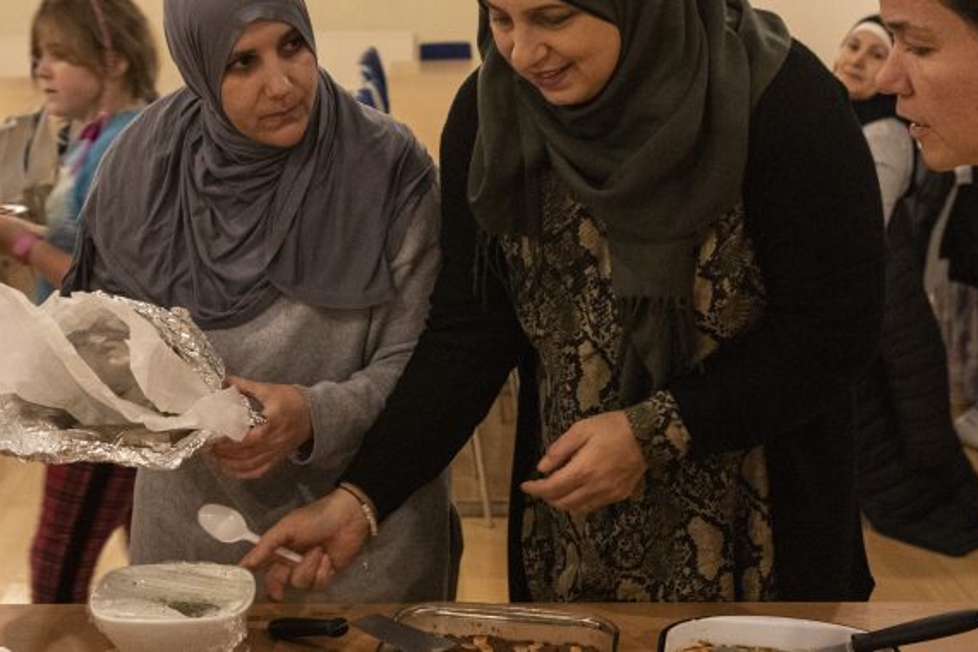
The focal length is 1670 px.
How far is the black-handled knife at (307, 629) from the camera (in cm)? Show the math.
Edges: (265, 629), (349, 629)
Real size across the view ≈ 7.7 cm
Apparent size = 349 − 265 = 84 px
Depth = focal length × real size ÷ apparent size = 1670 × 7.7 ÷ 84 = 153.1 cm
